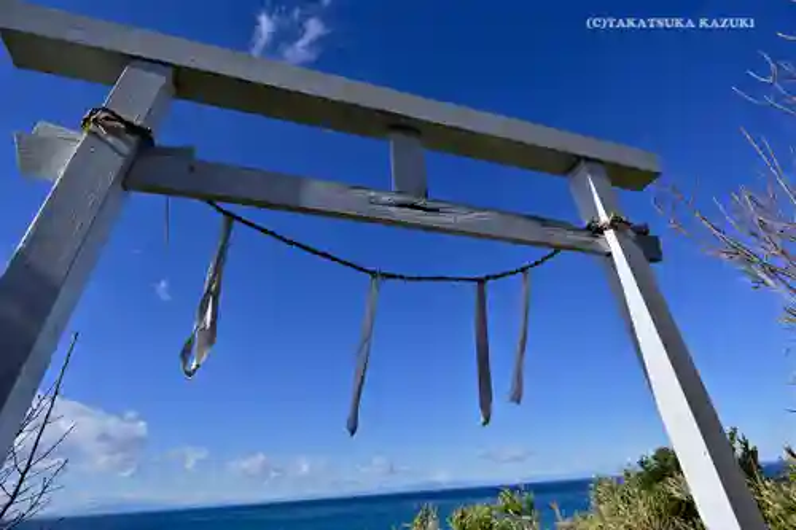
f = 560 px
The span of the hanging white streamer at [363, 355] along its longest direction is 0.48 m.
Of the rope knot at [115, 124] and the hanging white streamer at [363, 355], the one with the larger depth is the hanging white streamer.
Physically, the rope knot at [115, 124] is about 0.16 m in length.
